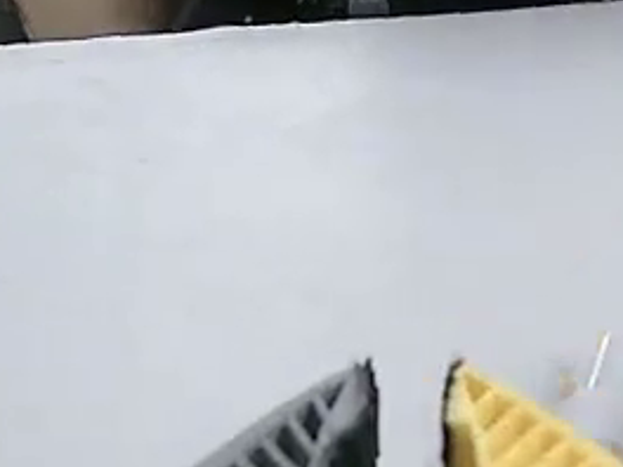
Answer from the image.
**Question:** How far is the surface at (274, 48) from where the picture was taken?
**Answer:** 17.4 in.

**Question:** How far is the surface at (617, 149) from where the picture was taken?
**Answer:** 13.7 in.

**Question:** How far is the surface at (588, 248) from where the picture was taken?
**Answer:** 12.4 in.

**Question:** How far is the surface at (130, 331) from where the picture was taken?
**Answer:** 13.2 in.

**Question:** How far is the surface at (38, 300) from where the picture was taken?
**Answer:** 13.9 in.

